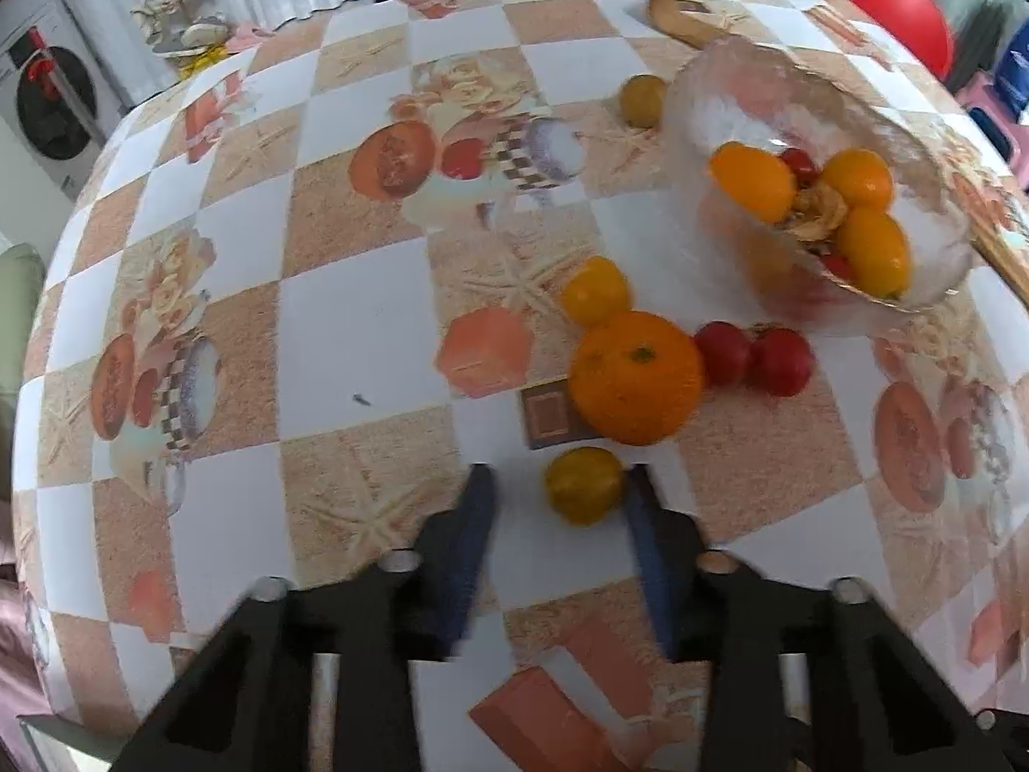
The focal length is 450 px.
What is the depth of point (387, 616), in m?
0.064
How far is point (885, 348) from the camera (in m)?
0.147
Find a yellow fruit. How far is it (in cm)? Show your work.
Pixel: (581, 480)
Edge pixels: (554, 508), (615, 456)
Span in the image = sqrt((615 - 554)^2 + (508 - 456)^2) = 80 px
True span: about 2.2 cm
Depth = focal length * true span / span in the image = 450 * 2.2 / 80 = 12.4 cm
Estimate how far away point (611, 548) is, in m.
0.121
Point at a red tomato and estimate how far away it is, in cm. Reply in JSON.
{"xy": [727, 351], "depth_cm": 12.7}
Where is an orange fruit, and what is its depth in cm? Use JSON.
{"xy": [747, 173], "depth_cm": 13.3}
